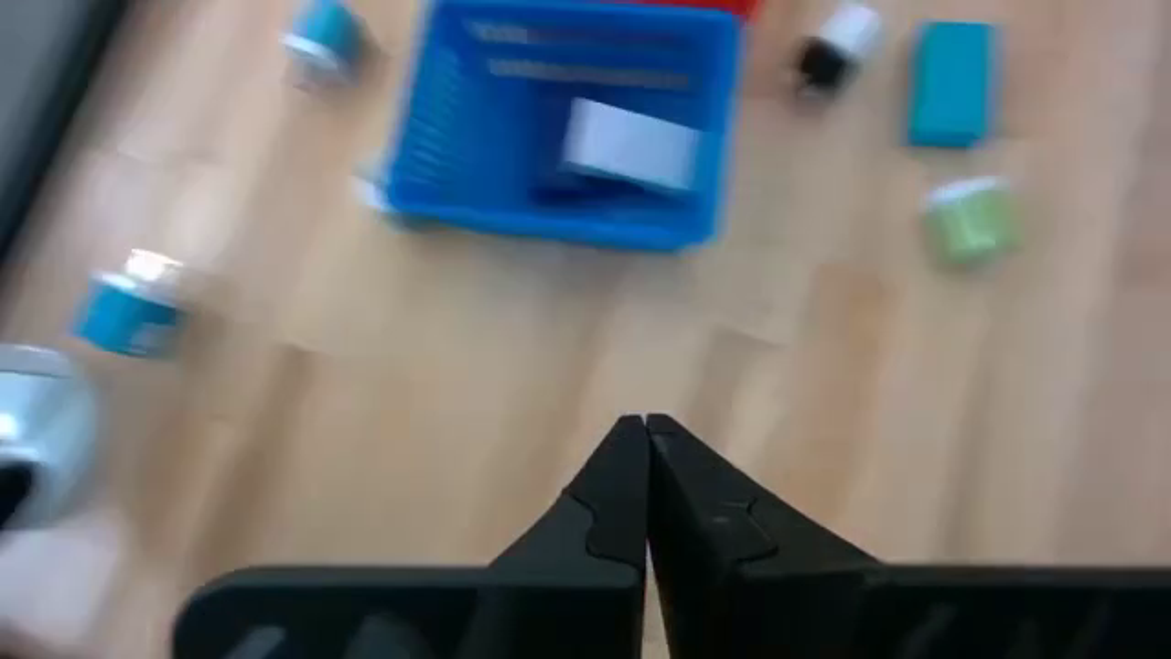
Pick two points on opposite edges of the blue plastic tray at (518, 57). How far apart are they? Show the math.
True size ≈ 15.3 cm
Opposite edges: (409, 98), (727, 135)
Size in the image = √((727 − 409)² + (135 − 98)²) = 320 px
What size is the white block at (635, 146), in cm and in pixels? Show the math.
True size ≈ 6.5 cm
Opposite edges: (568, 132), (693, 159)
Size in the image = √((693 − 568)² + (159 − 132)²) = 128 px
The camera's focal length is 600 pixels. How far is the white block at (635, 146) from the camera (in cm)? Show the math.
Depth = focal length × true size ÷ size in the image = 600 × 6.5 ÷ 128 = 30.5 cm
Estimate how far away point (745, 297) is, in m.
0.308
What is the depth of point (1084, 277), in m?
0.291
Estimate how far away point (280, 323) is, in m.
0.334
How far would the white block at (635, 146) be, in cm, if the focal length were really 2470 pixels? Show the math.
Depth = focal length × true size ÷ size in the image = 2470 × 6.5 ÷ 128 = 125.4 cm
